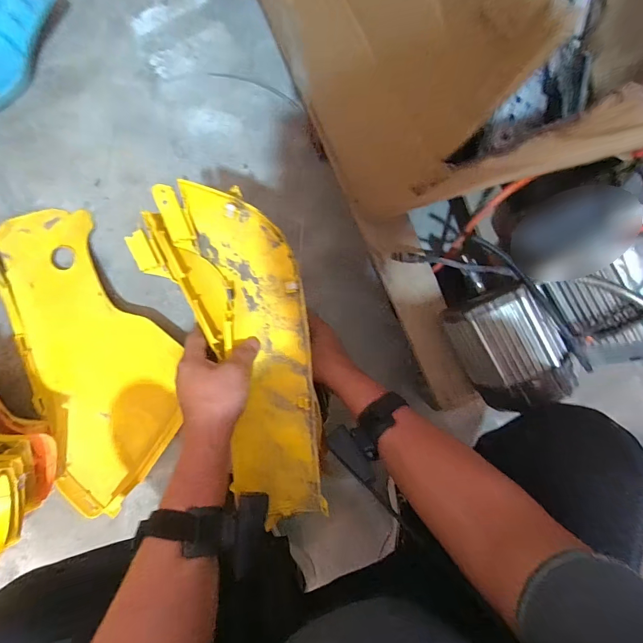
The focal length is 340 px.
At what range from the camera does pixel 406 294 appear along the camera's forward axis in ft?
1.775

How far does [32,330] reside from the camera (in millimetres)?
596

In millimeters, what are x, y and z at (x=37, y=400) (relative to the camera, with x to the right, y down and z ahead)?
(-499, 138, 606)

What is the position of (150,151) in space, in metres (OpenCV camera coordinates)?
(-0.296, -0.293, 0.597)

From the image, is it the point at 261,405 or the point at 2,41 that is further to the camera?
the point at 2,41

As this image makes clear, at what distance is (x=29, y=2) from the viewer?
20.77 inches

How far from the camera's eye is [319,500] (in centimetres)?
40.5

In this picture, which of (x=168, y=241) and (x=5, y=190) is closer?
(x=168, y=241)

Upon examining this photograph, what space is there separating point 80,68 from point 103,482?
72.3 centimetres

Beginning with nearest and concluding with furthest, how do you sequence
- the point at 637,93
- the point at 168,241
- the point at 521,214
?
the point at 637,93 < the point at 168,241 < the point at 521,214

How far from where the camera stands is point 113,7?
569 millimetres

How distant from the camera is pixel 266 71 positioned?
0.583m

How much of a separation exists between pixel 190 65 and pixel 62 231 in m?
0.356

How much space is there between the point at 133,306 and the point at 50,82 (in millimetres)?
390

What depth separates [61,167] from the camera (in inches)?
23.13

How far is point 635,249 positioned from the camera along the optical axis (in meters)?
0.402

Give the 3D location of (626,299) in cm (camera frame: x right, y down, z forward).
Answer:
(36.5, -2.6, 41.2)

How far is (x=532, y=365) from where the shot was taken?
1.461 ft

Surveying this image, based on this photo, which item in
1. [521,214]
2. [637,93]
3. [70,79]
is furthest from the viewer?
[70,79]

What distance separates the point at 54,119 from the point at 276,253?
51.2cm

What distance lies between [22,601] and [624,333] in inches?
28.92

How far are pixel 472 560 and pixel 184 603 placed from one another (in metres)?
0.227
